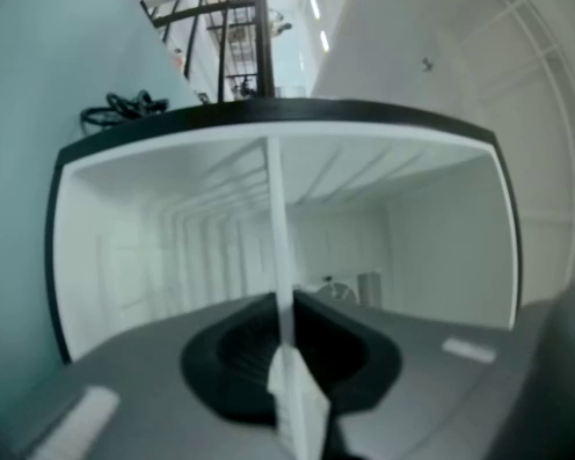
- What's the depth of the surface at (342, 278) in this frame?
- From the lens, the surface at (342, 278) is about 0.285 metres away.
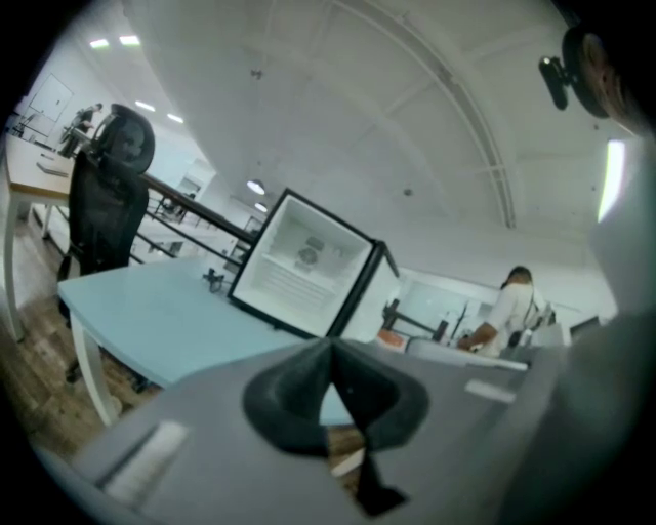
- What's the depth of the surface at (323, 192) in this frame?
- From the lens, the surface at (323, 192) is about 4.178 metres away.
